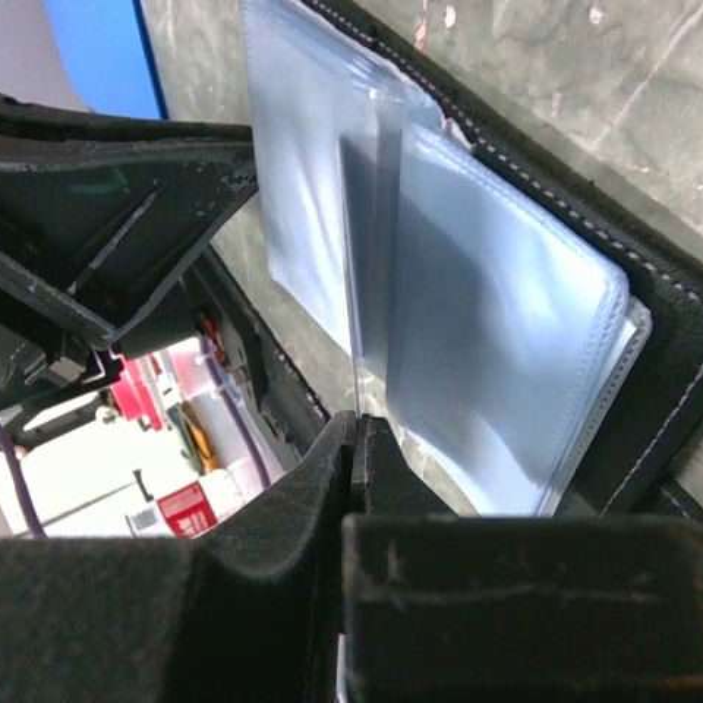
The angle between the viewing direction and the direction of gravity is 70°.
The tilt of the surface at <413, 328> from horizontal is 1°.
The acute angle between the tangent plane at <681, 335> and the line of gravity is 87°.
